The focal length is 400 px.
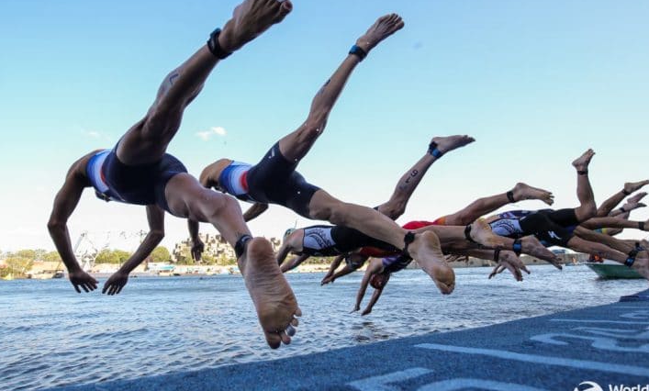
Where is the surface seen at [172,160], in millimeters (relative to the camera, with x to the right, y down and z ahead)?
(-1262, -292, 3281)

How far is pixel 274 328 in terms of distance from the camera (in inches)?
87.1

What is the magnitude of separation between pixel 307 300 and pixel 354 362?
35.3ft

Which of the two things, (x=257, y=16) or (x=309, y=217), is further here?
(x=309, y=217)

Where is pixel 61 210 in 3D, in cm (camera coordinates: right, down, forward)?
(-246, 14, 369)

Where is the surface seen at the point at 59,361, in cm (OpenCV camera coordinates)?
(-320, 200, 476)

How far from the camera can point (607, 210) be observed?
891 cm

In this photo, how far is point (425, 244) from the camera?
3.10m

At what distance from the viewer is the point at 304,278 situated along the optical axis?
164ft

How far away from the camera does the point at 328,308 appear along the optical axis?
945 cm

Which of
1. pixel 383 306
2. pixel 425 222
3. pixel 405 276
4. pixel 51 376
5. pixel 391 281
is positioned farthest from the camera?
pixel 405 276

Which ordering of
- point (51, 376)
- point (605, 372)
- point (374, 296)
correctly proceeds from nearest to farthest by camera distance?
point (605, 372), point (51, 376), point (374, 296)

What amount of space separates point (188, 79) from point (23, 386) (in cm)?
352

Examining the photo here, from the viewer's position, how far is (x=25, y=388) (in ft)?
12.0

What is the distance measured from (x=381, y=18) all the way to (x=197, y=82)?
90.7 inches

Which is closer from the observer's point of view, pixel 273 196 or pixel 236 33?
pixel 236 33

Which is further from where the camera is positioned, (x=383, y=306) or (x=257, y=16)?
(x=383, y=306)

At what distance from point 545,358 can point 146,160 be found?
2.78 m

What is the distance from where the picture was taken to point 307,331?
583 centimetres

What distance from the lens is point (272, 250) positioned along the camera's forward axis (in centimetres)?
234

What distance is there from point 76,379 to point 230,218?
266 cm

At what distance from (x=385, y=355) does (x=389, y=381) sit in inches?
21.8

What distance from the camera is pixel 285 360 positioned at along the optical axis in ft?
6.98
